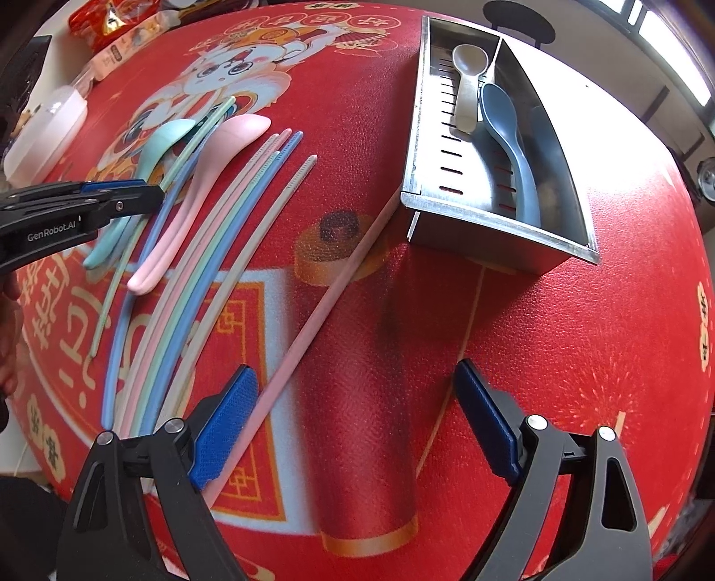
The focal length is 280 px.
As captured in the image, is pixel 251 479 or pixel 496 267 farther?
pixel 496 267

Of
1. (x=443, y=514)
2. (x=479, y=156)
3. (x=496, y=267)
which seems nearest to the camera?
(x=443, y=514)

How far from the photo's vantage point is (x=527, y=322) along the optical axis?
12.1 centimetres

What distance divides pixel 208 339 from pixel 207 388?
0.081 feet

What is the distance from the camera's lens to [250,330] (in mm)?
124

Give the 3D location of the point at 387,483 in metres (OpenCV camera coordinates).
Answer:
(0.016, 0.084, 0.103)

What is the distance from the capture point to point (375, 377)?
0.117 m

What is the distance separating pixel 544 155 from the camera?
12.5 centimetres

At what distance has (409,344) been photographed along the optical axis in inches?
4.75

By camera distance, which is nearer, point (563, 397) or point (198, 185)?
point (563, 397)

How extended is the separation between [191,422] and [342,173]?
0.143 m

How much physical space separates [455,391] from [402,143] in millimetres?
146

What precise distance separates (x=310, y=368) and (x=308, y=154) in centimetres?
12.4

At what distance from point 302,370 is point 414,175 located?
94mm

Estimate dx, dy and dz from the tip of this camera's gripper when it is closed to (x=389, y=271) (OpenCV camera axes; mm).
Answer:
(17, -49, 1)

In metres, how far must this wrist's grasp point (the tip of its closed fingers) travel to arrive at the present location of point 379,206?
0.086

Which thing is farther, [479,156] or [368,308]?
[479,156]

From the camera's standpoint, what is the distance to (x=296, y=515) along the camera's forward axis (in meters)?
0.099

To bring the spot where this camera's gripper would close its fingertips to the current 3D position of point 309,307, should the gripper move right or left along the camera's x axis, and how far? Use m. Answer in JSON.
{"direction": "left", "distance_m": 0.021}

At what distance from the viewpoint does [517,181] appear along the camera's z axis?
12.4 centimetres

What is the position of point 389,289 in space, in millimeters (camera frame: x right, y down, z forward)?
(17, -4, 128)

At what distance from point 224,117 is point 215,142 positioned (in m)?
0.058

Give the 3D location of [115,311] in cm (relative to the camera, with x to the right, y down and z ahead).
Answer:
(-15.2, 0.9, 12.9)

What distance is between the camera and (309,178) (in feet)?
0.483

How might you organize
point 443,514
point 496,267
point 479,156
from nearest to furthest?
point 443,514 → point 496,267 → point 479,156

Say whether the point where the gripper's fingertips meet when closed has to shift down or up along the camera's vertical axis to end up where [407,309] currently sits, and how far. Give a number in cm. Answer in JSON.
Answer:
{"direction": "up", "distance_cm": 3.1}

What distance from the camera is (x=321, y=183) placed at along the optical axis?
0.479ft
